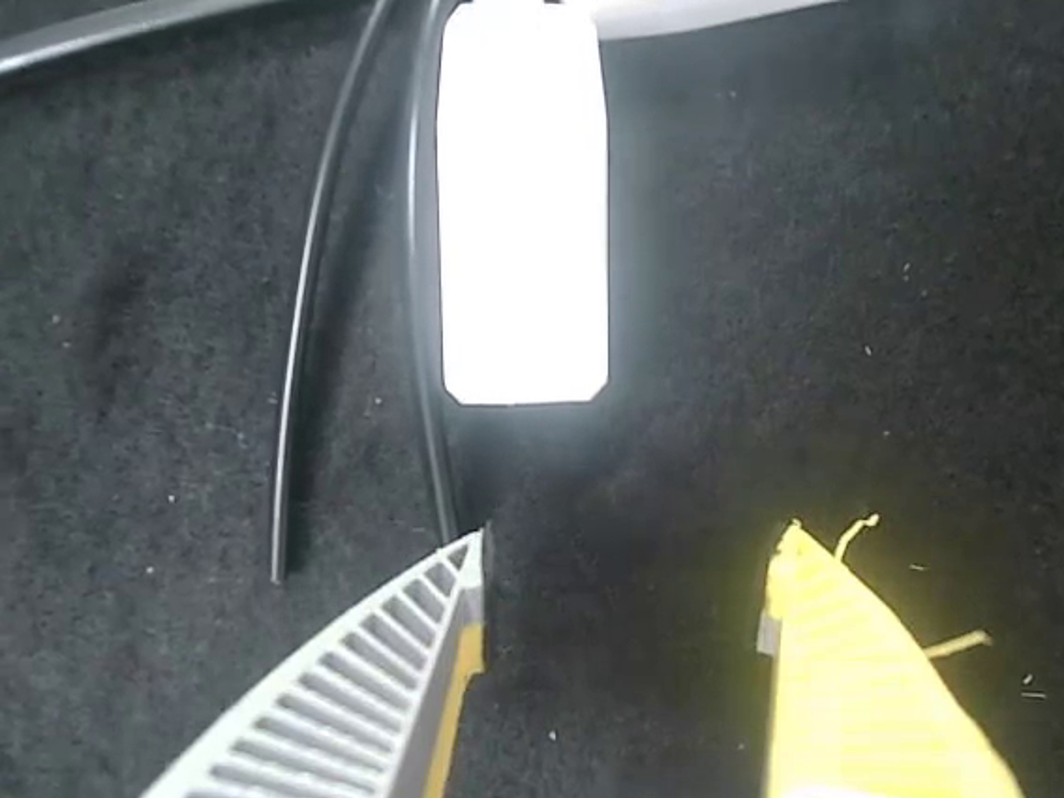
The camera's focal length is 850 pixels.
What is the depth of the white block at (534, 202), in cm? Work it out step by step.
True size ≈ 2.1 cm
Opposite edges: (440, 202), (607, 202)
Apparent size = 607 − 440 = 167 px
Depth = focal length × true size ÷ apparent size = 850 × 2.1 ÷ 167 = 10.7 cm
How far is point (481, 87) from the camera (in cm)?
10.5
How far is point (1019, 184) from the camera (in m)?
0.14
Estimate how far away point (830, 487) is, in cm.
14.0
